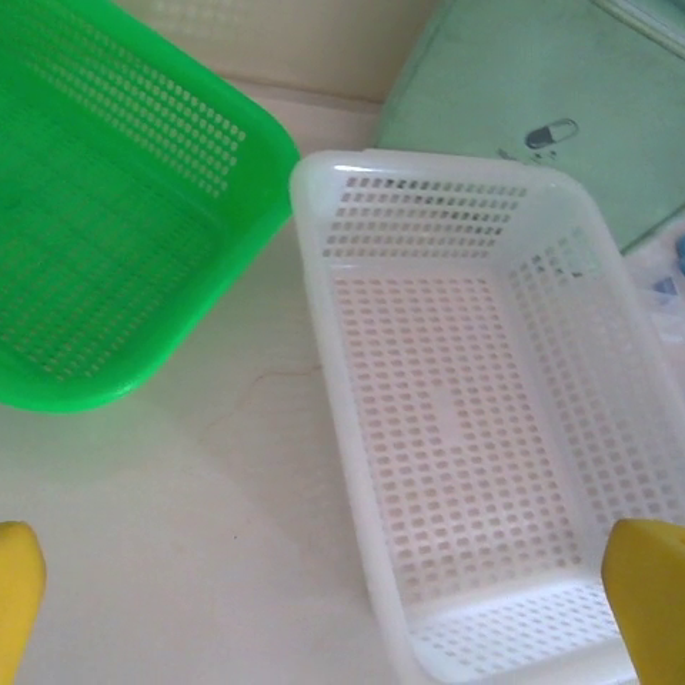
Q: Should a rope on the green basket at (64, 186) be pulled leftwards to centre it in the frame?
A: no
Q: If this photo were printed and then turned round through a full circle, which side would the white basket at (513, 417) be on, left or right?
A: right
